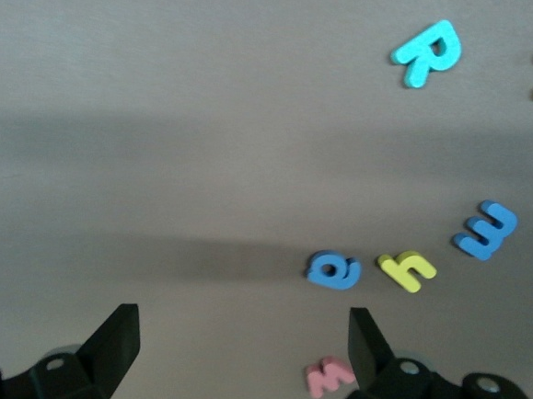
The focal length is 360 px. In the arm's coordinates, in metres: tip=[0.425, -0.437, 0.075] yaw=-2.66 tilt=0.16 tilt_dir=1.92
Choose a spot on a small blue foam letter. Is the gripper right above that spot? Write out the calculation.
Small blue foam letter: pixel (416, 54)
Going straight down, the gripper lands at: (254, 249)
Gap right in the image ≈ 0.096 m
Gap up in the image ≈ 0.124 m
Image right, in the arm's axes = (cos(yaw), sin(yaw)) = (cos(-2.66), sin(-2.66)) = (-0.886, -0.463)
Image up, in the arm's axes = (-sin(yaw), cos(yaw)) = (0.463, -0.886)
Move = gap right · image right + gap up · image up = 0.096 · (-0.886, -0.463) + 0.124 · (0.463, -0.886) = (-0.028, -0.154) m
Goal = tip + move = (0.425, -0.437) + (-0.028, -0.154) = (0.397, -0.591) m
Length of the move = √((-0.028)² + (-0.154)²) = 0.157 m
Lined up (within 0.02 m)? 0.157 ≥ 0.02, so no
